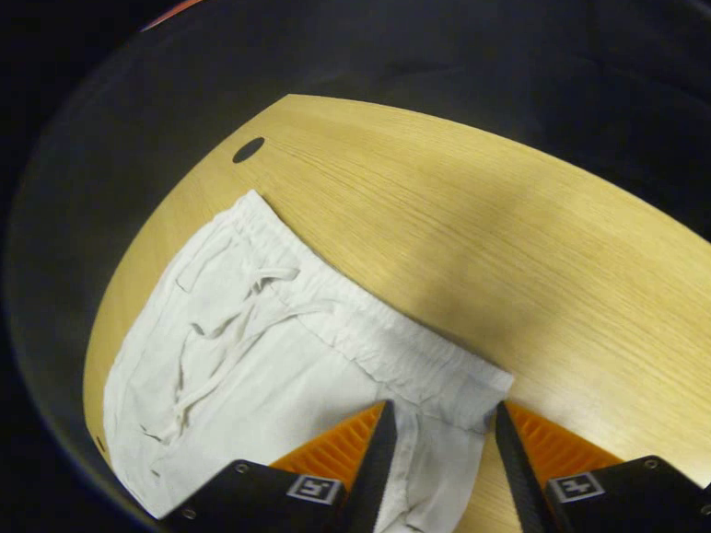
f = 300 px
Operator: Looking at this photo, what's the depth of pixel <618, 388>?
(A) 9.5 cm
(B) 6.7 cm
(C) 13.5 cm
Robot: A
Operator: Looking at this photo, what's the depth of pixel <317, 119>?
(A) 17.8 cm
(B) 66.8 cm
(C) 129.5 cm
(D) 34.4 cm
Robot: D
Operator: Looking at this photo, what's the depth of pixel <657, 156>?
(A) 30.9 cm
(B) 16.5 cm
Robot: A
